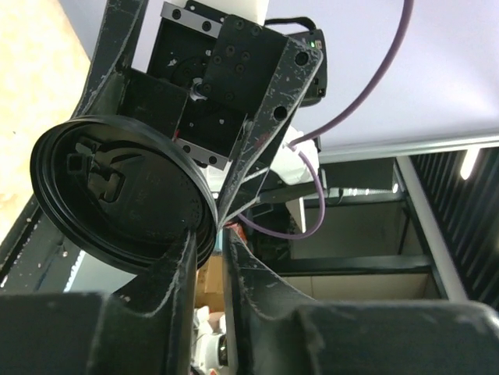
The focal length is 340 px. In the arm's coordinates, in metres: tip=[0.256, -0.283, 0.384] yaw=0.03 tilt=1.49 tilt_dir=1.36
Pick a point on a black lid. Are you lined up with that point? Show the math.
Black lid: at (123, 194)
Spot straight below the gripper: (88, 243)
Gap right in the picture ~ -0.007 m (measured parallel to the ground, though from here the point appears right of the landing spot)
Gap up in the picture ~ 0.021 m
Picture right, in the arm's axes = (cos(yaw), sin(yaw)) = (cos(0.03), sin(0.03)) = (1.000, 0.030)
Picture up, in the arm's axes = (-sin(yaw), cos(yaw)) = (-0.030, 1.000)
Move = gap right * picture right + gap up * picture up = -0.007 * (1.000, 0.030) + 0.021 * (-0.030, 1.000) = (-0.008, 0.021) m
New position = tip + move = (0.256, -0.283) + (-0.008, 0.021) = (0.248, -0.262) m
Length of the move = sqrt((-0.008)**2 + 0.021**2) = 0.022 m
Lined up (within 0.02 m)? 0.022 >= 0.02, so no
